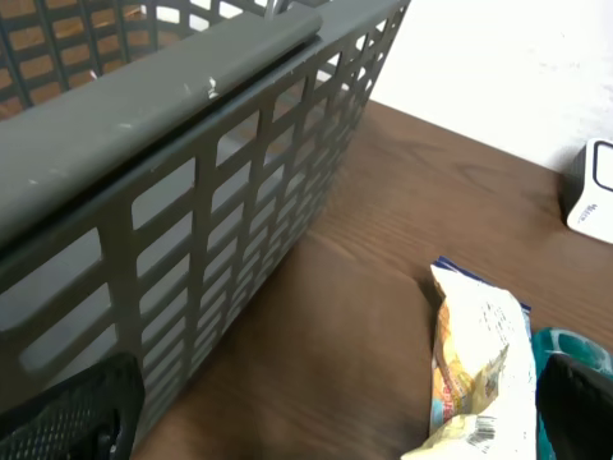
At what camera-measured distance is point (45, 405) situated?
7.0cm

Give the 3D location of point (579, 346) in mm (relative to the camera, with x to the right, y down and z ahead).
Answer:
(249, 107, 359)

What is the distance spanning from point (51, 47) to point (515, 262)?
1.651 feet

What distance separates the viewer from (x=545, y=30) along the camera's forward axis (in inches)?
20.51

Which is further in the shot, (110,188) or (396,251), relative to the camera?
(396,251)

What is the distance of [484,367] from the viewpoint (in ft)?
0.979

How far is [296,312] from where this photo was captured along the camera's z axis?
14.55 inches

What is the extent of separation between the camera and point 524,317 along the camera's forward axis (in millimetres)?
330

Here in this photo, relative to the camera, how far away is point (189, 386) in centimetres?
31.1

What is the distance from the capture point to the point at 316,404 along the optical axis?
318mm

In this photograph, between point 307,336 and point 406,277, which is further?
point 406,277

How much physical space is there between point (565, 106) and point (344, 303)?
17.91 inches

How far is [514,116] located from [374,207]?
0.980 feet

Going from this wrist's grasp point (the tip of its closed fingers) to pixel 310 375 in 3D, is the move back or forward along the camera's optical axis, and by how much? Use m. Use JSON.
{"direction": "forward", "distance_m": 0.238}

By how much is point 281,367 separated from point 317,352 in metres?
0.033

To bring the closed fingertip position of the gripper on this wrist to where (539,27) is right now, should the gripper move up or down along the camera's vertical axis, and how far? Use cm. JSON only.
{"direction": "up", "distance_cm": 30.2}

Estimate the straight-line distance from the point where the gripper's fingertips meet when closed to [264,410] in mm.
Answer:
239

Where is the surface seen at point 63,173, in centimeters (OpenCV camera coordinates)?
(-4.1, -1.0, 7.4)

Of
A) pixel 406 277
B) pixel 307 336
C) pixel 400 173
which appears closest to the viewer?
pixel 307 336

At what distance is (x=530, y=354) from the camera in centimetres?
30.5

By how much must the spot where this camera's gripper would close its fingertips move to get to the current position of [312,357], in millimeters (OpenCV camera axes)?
(-1, 71, 249)

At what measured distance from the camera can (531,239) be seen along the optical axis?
0.500 meters

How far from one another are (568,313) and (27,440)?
49.3 cm

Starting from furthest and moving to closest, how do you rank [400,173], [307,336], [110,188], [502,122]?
[502,122]
[400,173]
[307,336]
[110,188]

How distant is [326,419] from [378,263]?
0.168m

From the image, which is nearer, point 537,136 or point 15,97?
point 15,97

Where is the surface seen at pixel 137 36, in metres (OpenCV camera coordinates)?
(-0.165, -0.190, 0.418)
